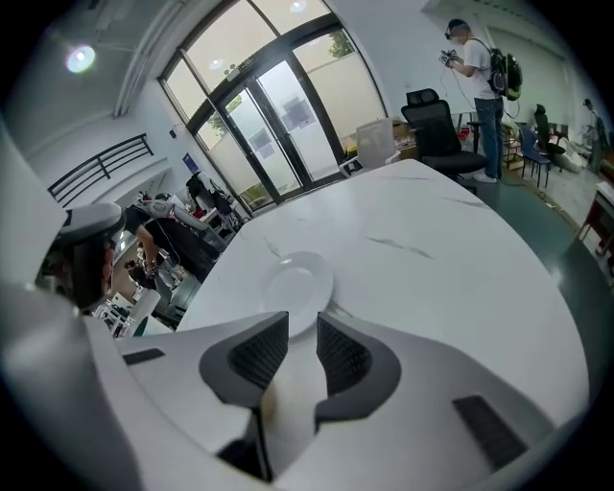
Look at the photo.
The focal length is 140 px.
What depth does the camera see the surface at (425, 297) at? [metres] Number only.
0.12

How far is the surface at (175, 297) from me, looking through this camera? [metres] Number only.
2.48

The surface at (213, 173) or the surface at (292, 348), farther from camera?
surface at (213, 173)

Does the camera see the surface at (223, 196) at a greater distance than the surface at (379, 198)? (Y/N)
Y.

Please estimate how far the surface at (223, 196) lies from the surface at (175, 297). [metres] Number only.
2.54

